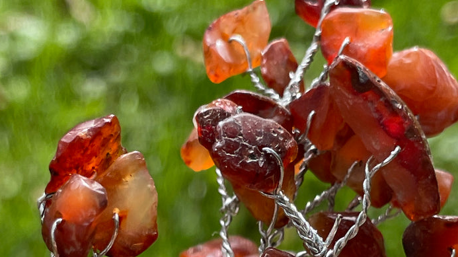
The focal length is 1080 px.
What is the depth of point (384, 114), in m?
0.095
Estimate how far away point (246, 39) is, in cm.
11.7
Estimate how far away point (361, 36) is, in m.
0.105
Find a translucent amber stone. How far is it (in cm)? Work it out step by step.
Position in the image: (387, 135)
Endpoints: (338, 57), (435, 212)
Apparent size = √((435 - 338)² + (212 - 57)²) = 183 px
Real size ≈ 1.6 cm
Depth = focal length × real size / apparent size = 1080 × 1.6 / 183 = 9.4 cm
